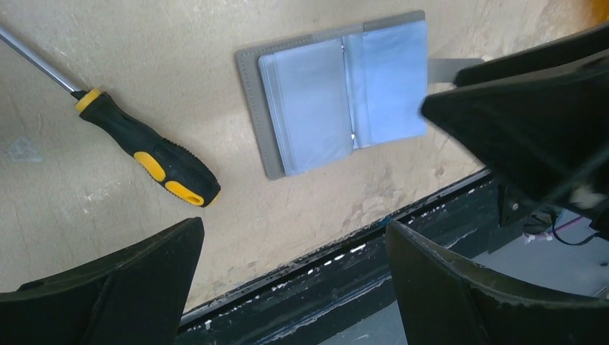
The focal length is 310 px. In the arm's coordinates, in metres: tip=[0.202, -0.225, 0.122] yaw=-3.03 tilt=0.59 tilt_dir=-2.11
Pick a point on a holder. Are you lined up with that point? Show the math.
Holder: pixel (309, 108)
Going straight down, the gripper lands at: (244, 156)
Offset right in the image ≈ 0.050 m
Offset up in the image ≈ 0.038 m
Image right, in the arm's axes = (cos(yaw), sin(yaw)) = (cos(-3.03), sin(-3.03)) = (-0.994, -0.111)
Image up, in the arm's axes = (-sin(yaw), cos(yaw)) = (0.111, -0.994)
Move = offset right × image right + offset up × image up = 0.050 × (-0.994, -0.111) + 0.038 × (0.111, -0.994) = (-0.045, -0.043) m
Goal = tip + move = (0.202, -0.225) + (-0.045, -0.043) = (0.157, -0.268) m
Length of the move = √((-0.045)² + (-0.043)²) = 0.062 m
Lined up (within 0.02 m)? 0.062 ≥ 0.02, so no
